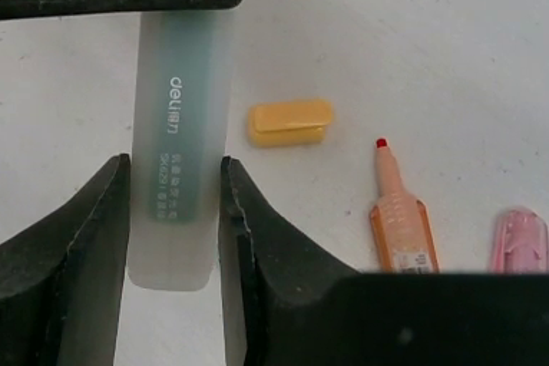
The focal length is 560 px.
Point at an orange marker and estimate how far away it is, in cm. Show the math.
Location: (402, 230)
Endpoints: (370, 213), (420, 202)
Size in the image = √((420 − 370)² + (213 − 202)²) = 51 px
True size ≈ 2.5 cm
Distance from the camera = focal length × true size ÷ size in the image = 560 × 2.5 ÷ 51 = 27.5 cm
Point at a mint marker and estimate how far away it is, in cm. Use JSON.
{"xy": [185, 45], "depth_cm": 13.2}
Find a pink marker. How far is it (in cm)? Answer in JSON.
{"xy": [522, 237], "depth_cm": 26.0}
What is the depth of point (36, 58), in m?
0.362
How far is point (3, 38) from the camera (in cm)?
37.3
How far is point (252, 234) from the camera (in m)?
0.094
